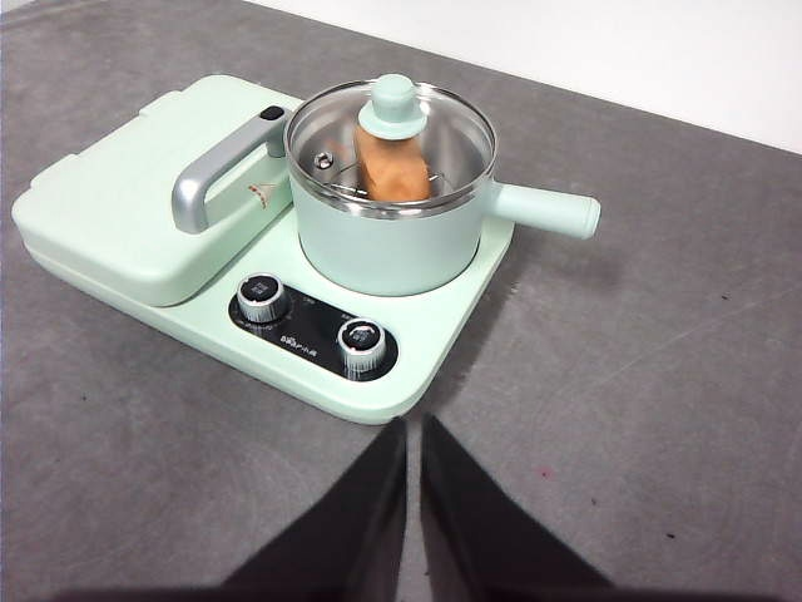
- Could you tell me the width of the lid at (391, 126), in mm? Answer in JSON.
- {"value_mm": 100}
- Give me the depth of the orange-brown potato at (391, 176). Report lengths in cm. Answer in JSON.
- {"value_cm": 41.5}
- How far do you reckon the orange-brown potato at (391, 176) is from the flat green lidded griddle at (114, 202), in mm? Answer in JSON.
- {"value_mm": 216}
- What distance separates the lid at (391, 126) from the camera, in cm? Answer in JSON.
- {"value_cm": 39.6}
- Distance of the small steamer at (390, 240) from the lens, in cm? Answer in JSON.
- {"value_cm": 38.8}
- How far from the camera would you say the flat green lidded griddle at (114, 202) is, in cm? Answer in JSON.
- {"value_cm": 43.8}
